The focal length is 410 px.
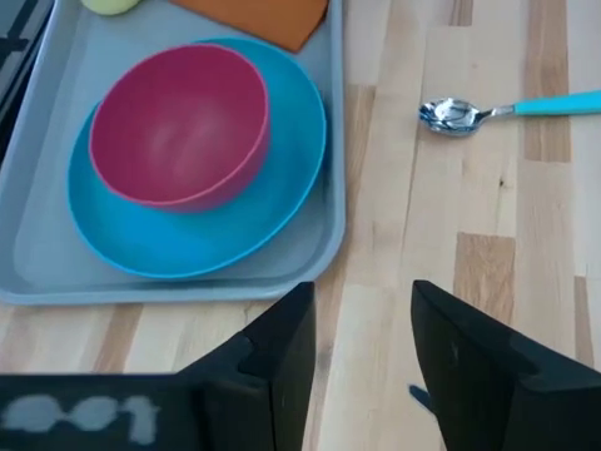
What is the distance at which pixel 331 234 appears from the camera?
0.334 m

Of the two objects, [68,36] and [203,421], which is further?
[68,36]

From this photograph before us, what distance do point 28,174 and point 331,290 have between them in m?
0.337

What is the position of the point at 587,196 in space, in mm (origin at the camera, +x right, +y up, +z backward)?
(238, 24, -316)

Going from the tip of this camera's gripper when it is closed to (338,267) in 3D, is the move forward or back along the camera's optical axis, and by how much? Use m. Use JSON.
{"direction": "forward", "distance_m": 0.235}

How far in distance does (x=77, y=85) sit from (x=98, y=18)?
0.100m

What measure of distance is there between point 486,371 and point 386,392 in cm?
25.7

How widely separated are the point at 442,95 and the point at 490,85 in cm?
4.6

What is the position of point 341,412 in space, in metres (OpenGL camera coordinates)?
(0.031, -0.141, -0.301)

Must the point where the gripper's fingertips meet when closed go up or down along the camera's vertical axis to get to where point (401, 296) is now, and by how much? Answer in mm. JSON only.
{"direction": "down", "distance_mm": 37}

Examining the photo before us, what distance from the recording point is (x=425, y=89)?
0.389 m

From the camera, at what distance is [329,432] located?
0.978 feet

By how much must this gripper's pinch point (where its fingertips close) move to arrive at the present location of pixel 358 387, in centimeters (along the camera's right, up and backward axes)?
(2.6, -10.4, -19.7)

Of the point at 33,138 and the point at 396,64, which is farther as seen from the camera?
the point at 33,138

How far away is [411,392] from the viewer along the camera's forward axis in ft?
0.968

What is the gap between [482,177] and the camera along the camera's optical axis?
1.126 ft

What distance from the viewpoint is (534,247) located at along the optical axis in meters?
0.312

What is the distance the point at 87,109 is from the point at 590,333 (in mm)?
535

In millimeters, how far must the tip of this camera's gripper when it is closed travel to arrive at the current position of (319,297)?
233

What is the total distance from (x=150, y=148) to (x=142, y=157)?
13 mm

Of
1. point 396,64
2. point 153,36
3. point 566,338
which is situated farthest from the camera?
point 153,36

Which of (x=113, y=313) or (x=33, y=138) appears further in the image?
(x=33, y=138)

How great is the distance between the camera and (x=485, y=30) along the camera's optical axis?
398 mm

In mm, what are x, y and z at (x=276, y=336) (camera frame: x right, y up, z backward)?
(-4, -20, -73)

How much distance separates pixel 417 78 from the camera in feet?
1.297

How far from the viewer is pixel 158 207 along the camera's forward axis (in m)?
0.298

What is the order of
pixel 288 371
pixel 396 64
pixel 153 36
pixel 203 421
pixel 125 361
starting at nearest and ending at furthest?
pixel 203 421 < pixel 288 371 < pixel 125 361 < pixel 396 64 < pixel 153 36
